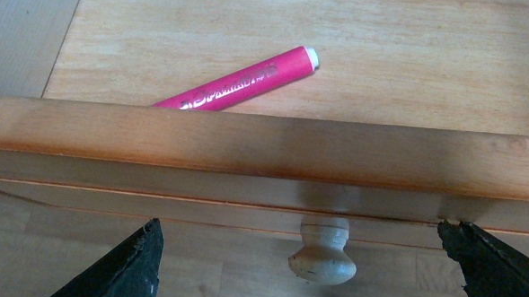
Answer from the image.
### How far the fingers are from the drawer at (254, 147), in centimetres?
3.4

### How far the fingers are from the knob at (321, 256), in centimetres?
2.8

